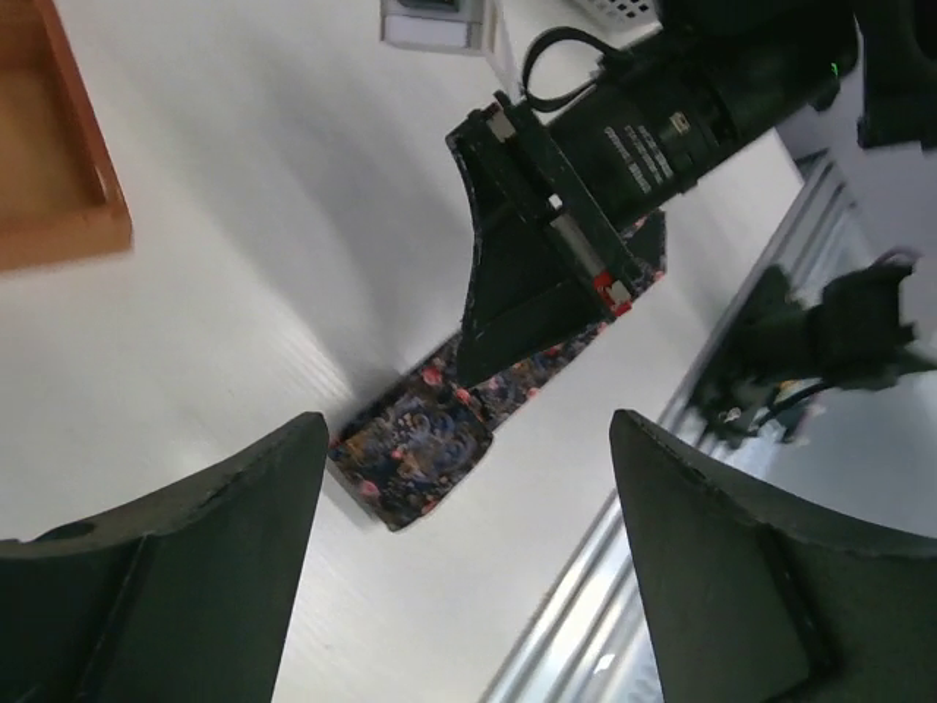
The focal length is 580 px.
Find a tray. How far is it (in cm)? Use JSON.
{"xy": [66, 176], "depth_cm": 26.4}
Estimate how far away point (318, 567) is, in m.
0.30
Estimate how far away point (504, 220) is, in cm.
23.9
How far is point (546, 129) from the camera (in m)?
0.21
